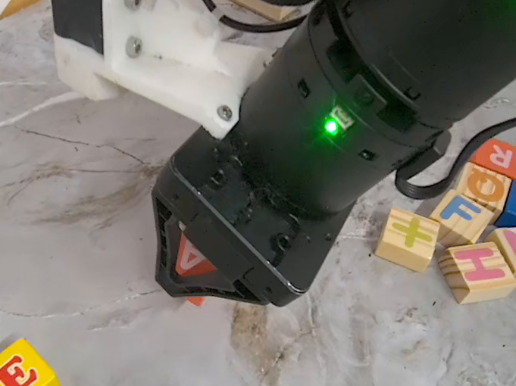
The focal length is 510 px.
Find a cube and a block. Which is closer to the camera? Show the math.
Cube: at (471, 265), depth ~ 29.6 cm
Block: at (21, 385), depth ~ 24.5 cm
Depths: 24.5 < 29.6
Answer: block
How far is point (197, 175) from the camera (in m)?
0.181
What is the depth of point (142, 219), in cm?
32.6
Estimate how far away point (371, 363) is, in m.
0.278
